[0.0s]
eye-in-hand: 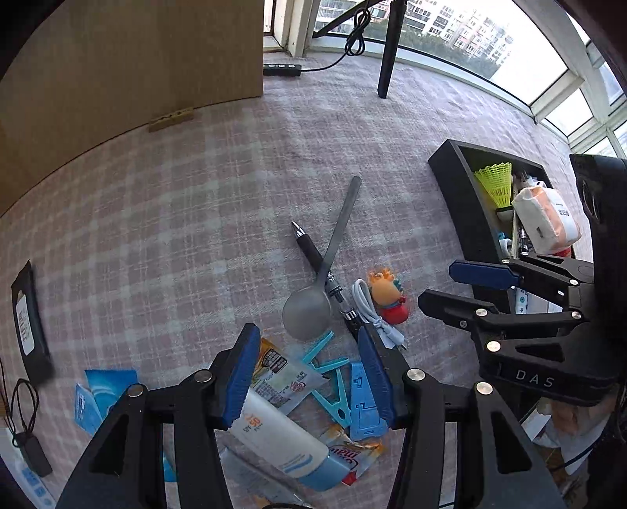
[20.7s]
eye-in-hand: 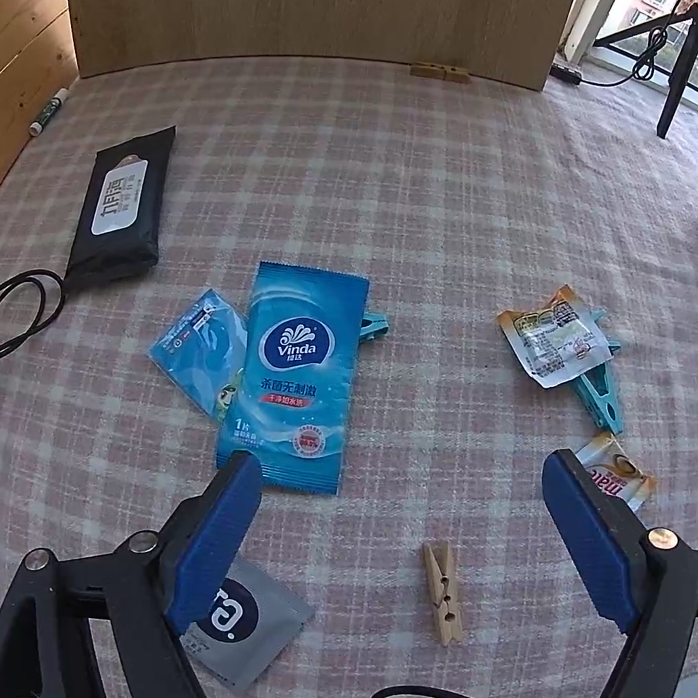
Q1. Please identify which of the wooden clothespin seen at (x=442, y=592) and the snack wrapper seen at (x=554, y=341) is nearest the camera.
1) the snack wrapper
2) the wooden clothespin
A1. 2

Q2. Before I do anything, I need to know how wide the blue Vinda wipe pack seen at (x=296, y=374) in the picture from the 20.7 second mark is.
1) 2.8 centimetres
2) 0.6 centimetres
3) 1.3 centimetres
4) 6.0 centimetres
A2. 4

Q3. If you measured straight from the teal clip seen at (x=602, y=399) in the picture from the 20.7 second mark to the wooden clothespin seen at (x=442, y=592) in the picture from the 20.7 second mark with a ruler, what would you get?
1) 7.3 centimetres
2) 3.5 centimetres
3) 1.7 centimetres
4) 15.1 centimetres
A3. 4

